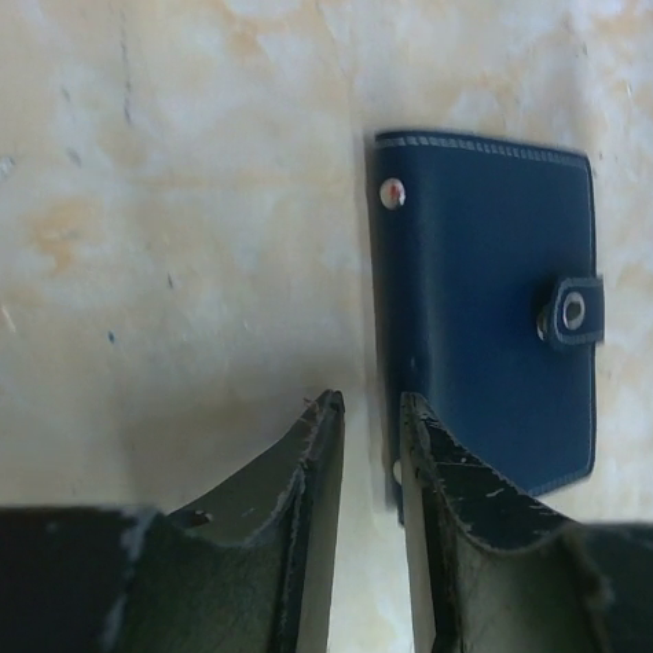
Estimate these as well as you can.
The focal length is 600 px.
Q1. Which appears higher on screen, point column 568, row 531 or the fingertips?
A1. The fingertips are higher in the frame.

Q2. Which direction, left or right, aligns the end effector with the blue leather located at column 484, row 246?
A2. From what I can see, right.

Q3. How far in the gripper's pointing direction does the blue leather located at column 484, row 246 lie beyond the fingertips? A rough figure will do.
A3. Estimated 0.04 m.

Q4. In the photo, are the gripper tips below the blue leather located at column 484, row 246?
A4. Yes.

